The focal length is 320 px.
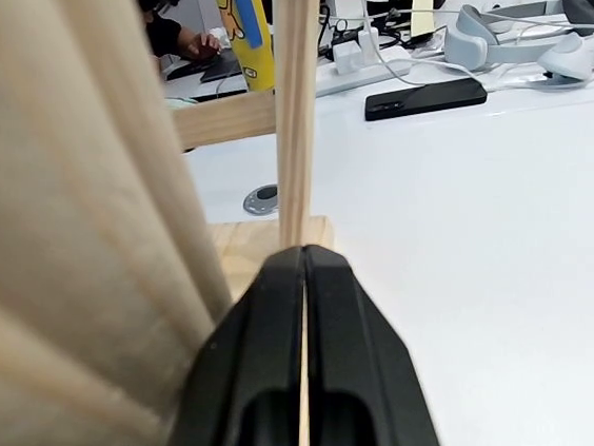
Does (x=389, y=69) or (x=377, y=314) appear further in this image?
(x=389, y=69)

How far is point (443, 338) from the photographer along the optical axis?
20.4 cm

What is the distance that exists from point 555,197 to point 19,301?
351 millimetres

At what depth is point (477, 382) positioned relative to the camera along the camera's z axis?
0.180m

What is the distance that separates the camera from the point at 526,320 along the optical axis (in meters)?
0.201

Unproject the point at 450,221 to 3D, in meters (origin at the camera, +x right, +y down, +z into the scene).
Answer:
(0.135, -0.001, 0.282)

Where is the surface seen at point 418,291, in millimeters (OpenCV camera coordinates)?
(91, 51, 236)

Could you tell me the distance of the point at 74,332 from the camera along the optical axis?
0.258ft

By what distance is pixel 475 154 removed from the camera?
352mm

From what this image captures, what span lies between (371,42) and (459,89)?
179 millimetres

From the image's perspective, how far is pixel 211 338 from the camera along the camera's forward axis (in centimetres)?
6.5

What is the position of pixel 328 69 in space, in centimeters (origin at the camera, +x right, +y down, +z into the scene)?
(5.7, -28.2, 61.2)

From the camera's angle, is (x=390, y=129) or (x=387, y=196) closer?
(x=387, y=196)

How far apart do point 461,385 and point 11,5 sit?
9.07 inches

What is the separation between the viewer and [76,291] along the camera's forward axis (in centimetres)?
7.6

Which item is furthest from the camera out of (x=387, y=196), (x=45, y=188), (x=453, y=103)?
(x=453, y=103)

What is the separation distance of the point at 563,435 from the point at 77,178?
0.229 metres

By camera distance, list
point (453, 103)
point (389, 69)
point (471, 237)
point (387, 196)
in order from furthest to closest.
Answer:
point (389, 69) > point (453, 103) > point (387, 196) > point (471, 237)

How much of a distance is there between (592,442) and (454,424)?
0.063 metres

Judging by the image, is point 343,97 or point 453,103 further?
point 343,97

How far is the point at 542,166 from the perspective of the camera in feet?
1.021

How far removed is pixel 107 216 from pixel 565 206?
1.071 ft

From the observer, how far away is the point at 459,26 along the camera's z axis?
1.754 feet
